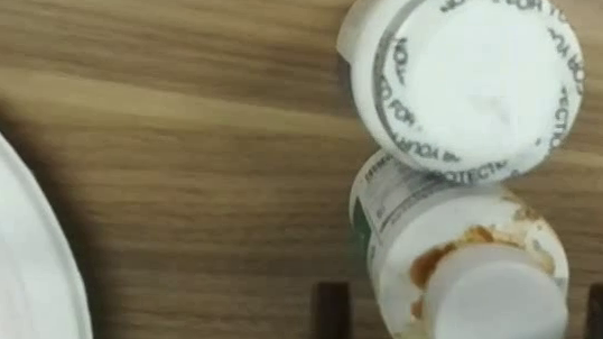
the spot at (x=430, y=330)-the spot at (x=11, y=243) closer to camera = the spot at (x=430, y=330)
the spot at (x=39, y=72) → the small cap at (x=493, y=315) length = 0.150 m
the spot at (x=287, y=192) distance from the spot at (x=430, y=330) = 0.097 m
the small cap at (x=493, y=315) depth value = 0.155 m
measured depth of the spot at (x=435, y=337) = 0.156 m
